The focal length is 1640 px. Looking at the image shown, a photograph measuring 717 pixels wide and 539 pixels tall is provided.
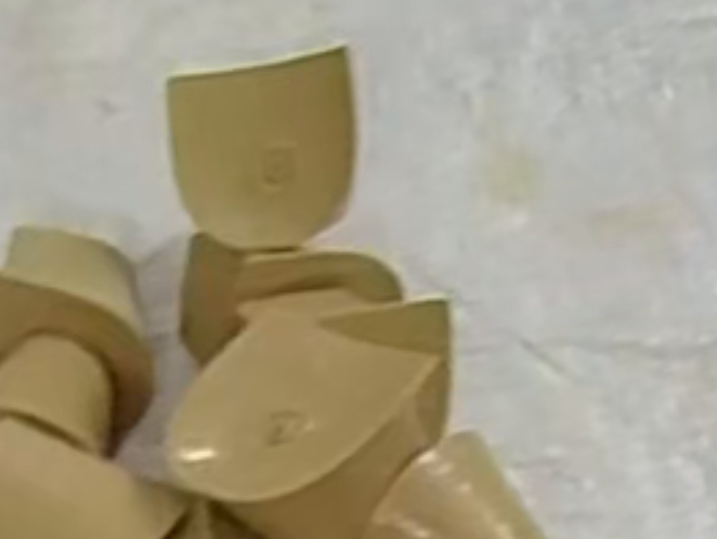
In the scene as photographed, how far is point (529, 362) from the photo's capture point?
40.2cm

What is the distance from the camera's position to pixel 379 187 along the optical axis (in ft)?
1.47

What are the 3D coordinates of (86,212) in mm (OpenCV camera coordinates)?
(-71, -15, 441)

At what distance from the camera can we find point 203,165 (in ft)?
1.27

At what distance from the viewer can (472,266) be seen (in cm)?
42.5

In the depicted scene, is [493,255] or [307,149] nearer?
[307,149]

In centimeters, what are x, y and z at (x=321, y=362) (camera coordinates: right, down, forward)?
(-0.7, 1.8, 32.7)

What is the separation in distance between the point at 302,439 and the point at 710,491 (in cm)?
11.4

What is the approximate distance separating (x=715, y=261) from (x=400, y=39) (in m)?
0.12

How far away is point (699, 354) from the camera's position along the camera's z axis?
1.321ft

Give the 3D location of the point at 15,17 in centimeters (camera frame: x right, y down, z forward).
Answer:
(-10.0, -7.3, 49.2)

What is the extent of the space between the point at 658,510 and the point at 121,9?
0.735ft

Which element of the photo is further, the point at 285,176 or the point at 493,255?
the point at 493,255

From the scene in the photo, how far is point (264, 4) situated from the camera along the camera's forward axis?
491 mm

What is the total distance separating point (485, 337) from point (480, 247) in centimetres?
3.1

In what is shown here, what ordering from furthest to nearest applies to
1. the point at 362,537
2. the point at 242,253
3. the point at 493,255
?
1. the point at 493,255
2. the point at 242,253
3. the point at 362,537

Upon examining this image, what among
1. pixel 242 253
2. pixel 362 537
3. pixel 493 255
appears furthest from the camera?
pixel 493 255

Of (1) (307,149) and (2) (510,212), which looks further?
(2) (510,212)

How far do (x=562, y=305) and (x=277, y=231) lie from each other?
7.9 centimetres

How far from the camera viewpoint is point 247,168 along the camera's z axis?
1.271 ft

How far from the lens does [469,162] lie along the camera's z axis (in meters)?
0.45

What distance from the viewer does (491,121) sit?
46.0 cm

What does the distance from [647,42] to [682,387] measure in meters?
0.12
